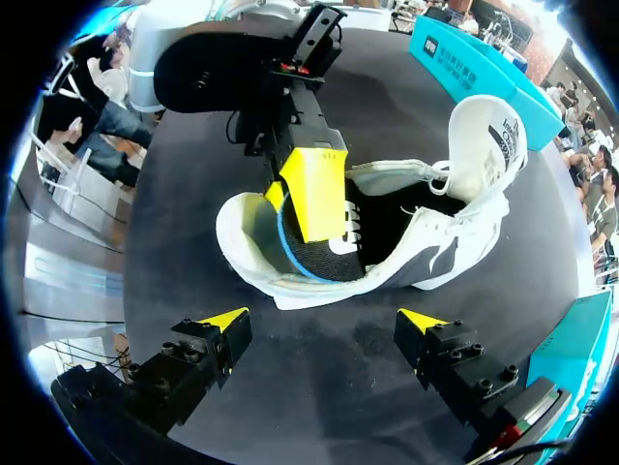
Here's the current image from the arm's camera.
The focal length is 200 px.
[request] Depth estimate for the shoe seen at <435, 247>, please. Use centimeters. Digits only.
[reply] 11.4
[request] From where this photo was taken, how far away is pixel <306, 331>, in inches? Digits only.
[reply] 7.5
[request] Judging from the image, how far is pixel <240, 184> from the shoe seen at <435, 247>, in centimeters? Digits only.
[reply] 22.6
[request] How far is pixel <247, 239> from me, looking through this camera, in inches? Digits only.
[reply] 3.8
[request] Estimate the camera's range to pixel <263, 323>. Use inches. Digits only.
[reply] 7.6
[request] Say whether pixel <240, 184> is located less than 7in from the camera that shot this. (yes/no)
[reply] no
